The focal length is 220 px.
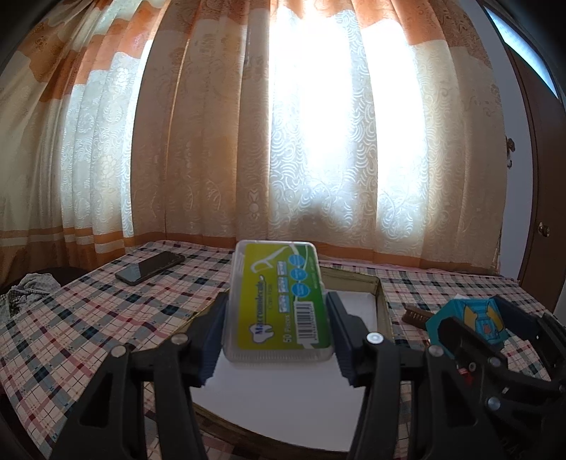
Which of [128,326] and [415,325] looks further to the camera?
[415,325]

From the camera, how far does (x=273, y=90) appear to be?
424 mm

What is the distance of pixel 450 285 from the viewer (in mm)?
394

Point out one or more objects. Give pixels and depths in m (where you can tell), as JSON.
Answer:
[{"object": "black phone", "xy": [151, 266], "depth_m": 0.399}, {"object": "clear plastic floss-pick box", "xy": [275, 280]}, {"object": "gold tin tray", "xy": [383, 311], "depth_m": 0.248}]

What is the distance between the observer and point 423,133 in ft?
1.285

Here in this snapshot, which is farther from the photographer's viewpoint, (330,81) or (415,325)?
(330,81)

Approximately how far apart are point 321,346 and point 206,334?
51 millimetres

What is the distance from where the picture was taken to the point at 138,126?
0.458 metres

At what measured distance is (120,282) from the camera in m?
0.331

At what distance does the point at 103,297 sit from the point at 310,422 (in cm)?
35.8

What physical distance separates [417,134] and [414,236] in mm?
260

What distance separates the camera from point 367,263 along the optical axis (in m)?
0.507

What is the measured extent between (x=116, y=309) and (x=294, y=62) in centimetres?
63.1

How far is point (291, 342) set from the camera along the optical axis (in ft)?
0.292

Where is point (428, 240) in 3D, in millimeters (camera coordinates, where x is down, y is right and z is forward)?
(-6, 402, 472)

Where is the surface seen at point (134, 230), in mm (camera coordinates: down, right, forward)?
(-37, -436, 560)

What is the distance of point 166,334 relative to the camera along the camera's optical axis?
8.99 inches

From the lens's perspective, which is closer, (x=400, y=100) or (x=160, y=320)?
(x=160, y=320)
